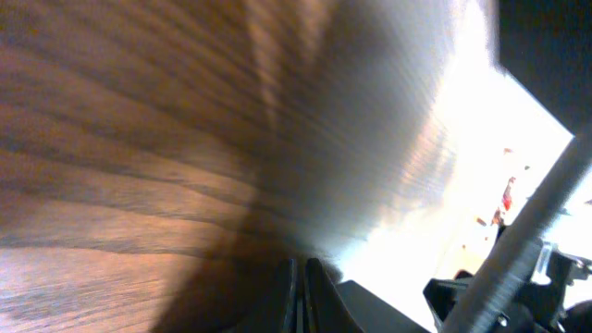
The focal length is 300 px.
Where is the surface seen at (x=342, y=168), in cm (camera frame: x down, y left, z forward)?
(0.1, -3.0, 20.5)

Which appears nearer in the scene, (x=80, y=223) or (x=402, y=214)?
(x=80, y=223)

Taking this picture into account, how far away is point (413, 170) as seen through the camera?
1.119 ft

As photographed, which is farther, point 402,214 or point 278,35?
point 402,214

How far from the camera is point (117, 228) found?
0.319 feet

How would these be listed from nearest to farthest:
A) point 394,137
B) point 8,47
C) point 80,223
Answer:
point 8,47
point 80,223
point 394,137

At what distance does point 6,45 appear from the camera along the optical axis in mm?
64

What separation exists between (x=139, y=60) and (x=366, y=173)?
188 millimetres

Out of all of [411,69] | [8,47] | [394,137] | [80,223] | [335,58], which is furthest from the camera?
[394,137]

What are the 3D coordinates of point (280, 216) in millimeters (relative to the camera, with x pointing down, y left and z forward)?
(28, 10, 169)

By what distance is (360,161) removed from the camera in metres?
0.223

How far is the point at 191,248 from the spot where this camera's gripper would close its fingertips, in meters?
0.054

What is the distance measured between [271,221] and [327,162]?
2.04 inches

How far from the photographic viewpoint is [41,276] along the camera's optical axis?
8.5cm

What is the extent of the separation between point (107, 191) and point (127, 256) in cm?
2.7

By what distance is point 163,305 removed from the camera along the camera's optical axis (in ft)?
0.411

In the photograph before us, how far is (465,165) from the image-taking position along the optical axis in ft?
2.088

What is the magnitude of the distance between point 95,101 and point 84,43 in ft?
0.047

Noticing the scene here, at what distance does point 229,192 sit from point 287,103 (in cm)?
4.8

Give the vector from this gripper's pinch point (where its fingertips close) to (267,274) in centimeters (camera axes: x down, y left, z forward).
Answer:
(3.1, 1.8, 8.6)

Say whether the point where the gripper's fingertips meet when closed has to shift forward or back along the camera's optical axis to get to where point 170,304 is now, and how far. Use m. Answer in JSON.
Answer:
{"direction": "forward", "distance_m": 0.033}

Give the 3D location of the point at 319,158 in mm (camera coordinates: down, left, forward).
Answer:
(-5, -12, 177)

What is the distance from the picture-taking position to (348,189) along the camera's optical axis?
22.5 cm

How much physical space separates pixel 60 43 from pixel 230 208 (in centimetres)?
8.5

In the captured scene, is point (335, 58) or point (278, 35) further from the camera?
point (335, 58)

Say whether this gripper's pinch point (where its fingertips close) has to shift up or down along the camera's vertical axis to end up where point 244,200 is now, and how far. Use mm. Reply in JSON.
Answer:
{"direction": "up", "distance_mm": 18}

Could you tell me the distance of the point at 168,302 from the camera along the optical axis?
127 mm
